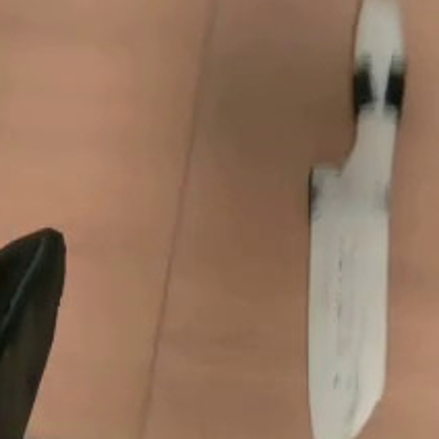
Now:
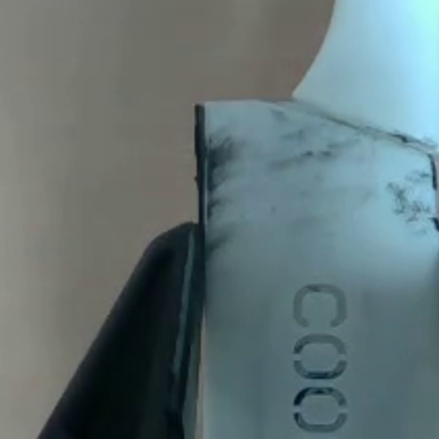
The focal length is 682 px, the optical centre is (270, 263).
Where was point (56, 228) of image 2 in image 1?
[232, 155]
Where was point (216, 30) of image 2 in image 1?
[314, 61]
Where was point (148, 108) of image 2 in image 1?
[278, 100]
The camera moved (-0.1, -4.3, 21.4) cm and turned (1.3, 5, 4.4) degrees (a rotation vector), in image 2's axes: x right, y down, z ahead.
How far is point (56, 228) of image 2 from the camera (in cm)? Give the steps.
In image 1: (232, 155)
Lens distortion: small
Corrected for the turn = (232, 155) rotated by (-1.3, -5, -4.4) degrees = (164, 175)
Disparity in x = 164 - 56 = 108 px
Pixels from centre = 164 - 270 = -106 px
Depth = (focal length * move right - pixels from centre * move ahead) / disparity = (682 * (-0.1) - (-106) * 21.4) / 108 = (-68.2 - (-2268.4)) / 108 = 2200.2 / 108 = 20.4 cm
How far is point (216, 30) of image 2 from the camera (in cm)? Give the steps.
In image 1: (314, 61)
Lens distortion: small
Corrected for the turn = (314, 61) rotated by (-1.3, -5, -4.4) degrees = (239, 77)
Disparity in y = 77 - 30 = 47 px
Pixels from centre = 77 - 263 = -186 px
Depth = (focal length * move down - pixels from centre * move ahead) / disparity = (682 * (-4.3) - (-186) * 21.4) / 47 = (-2932.6 - (-3980.4)) / 47 = 1047.8 / 47 = 22.3 cm
